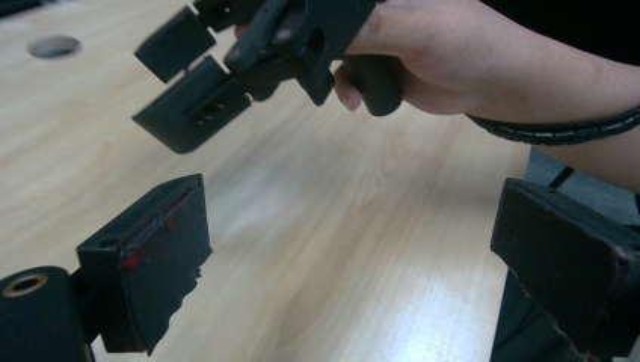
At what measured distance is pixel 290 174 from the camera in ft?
0.987

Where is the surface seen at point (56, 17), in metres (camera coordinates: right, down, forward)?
(-0.330, -0.206, 0.408)

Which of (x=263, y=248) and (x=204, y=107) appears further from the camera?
(x=263, y=248)

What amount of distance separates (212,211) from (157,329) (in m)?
0.201

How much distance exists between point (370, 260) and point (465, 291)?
0.077m

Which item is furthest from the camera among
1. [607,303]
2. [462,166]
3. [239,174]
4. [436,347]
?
[462,166]

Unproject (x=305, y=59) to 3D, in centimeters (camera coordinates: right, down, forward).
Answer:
(-0.5, -4.3, 11.5)

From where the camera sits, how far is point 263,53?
0.119 m

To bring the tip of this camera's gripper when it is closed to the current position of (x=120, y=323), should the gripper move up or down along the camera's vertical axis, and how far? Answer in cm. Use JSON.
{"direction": "down", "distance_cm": 2.0}

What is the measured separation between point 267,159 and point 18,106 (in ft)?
0.788

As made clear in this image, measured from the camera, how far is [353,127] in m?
0.352

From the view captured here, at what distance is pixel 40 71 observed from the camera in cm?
34.1

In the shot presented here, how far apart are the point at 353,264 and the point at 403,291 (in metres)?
0.042

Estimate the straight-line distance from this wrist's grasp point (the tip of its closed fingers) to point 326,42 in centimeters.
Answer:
6.0

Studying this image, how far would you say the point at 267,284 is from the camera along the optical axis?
23.5 cm

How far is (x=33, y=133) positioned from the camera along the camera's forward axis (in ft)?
0.950

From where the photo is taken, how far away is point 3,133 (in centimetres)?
28.5

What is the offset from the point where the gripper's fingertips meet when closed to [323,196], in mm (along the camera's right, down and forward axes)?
(-6, 6, 177)

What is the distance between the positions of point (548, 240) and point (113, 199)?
0.285 m

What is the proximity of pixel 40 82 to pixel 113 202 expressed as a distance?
186 mm

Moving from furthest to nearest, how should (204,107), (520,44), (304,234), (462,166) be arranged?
(462,166), (304,234), (520,44), (204,107)

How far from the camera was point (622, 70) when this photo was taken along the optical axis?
20.4 cm

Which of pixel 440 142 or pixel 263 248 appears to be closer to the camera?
pixel 263 248

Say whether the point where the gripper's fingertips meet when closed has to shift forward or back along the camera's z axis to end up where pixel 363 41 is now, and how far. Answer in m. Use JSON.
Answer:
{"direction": "forward", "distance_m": 0.032}

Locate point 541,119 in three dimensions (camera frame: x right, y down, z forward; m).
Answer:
(0.144, -0.040, 0.212)

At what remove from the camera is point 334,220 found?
0.276 meters

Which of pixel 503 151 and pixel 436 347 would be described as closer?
pixel 436 347
